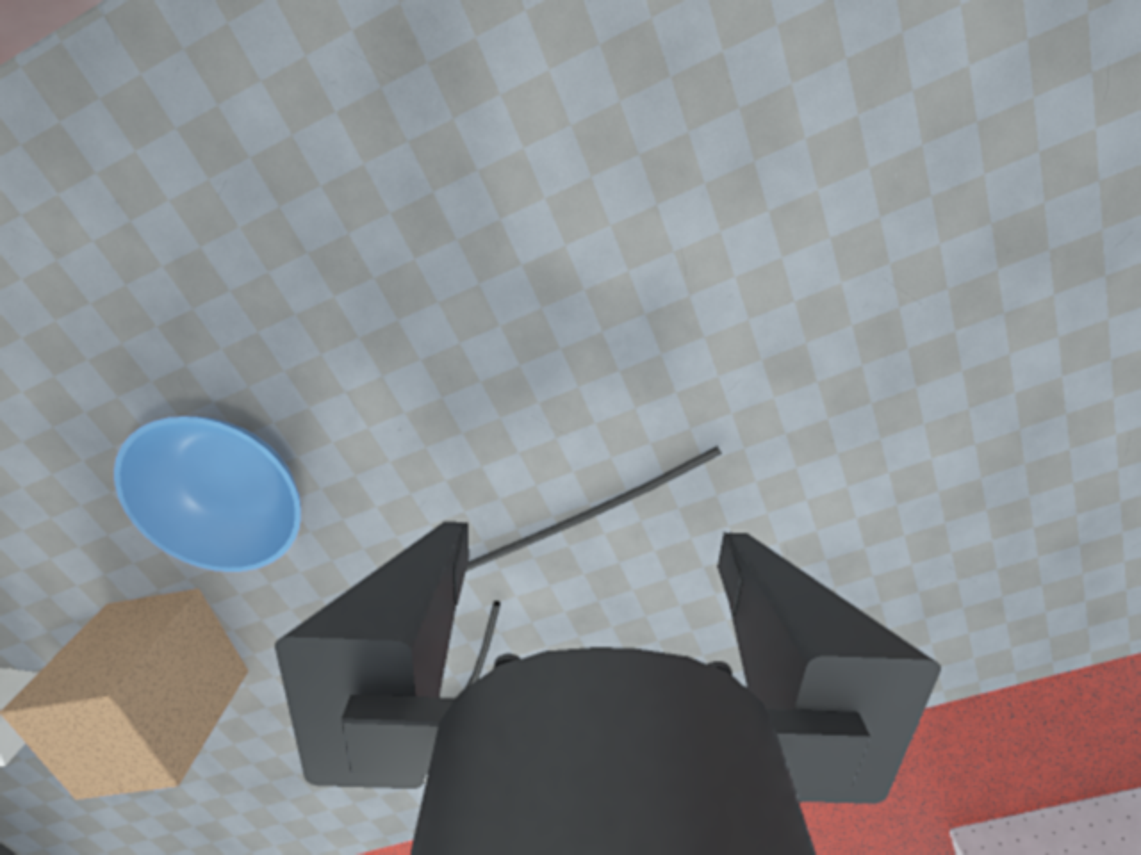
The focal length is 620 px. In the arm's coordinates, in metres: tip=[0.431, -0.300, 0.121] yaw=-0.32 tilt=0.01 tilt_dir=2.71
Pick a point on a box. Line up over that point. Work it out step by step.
Box: pixel (131, 695)
Spot straight below the gripper: (589, 334)
Offset right in the picture ≈ -0.241 m
Offset up in the picture ≈ -0.195 m
Picture right, in the arm's axes = (cos(yaw), sin(yaw)) = (cos(-0.32), sin(-0.32)) = (0.949, -0.315)
Picture up, in the arm's axes = (-sin(yaw), cos(yaw)) = (0.315, 0.949)
Move = offset right × picture right + offset up × picture up = -0.241 × (0.949, -0.315) + (-0.195) × (0.315, 0.949) = (-0.290, -0.109) m
New position = tip + move = (0.431, -0.300) + (-0.290, -0.109) = (0.141, -0.409) m
Distance to move = √((-0.290)² + (-0.109)²) = 0.310 m
Lined up before the move (within 0.02 m)? 0.310 ≥ 0.02, so no
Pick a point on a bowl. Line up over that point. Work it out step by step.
Bowl: pixel (207, 492)
Spot straight below the gripper: (589, 334)
Offset right in the picture ≈ -0.220 m
Offset up in the picture ≈ -0.108 m
Picture right, in the arm's axes = (cos(yaw), sin(yaw)) = (cos(-0.32), sin(-0.32)) = (0.949, -0.315)
Picture up, in the arm's axes = (-sin(yaw), cos(yaw)) = (0.315, 0.949)
Move = offset right × picture right + offset up × picture up = -0.220 × (0.949, -0.315) + (-0.108) × (0.315, 0.949) = (-0.243, -0.033) m
New position = tip + move = (0.431, -0.300) + (-0.243, -0.033) = (0.188, -0.333) m
Distance to move = √((-0.243)² + (-0.033)²) = 0.245 m
Lined up before the move (within 0.02 m)? 0.245 ≥ 0.02, so no
